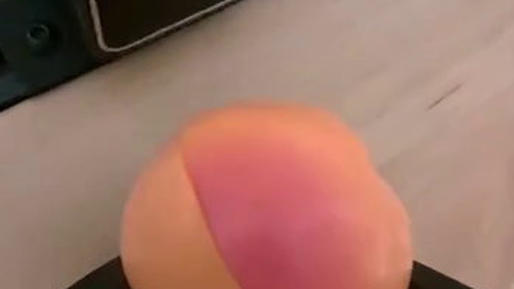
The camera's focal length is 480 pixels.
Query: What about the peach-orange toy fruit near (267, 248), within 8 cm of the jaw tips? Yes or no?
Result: yes
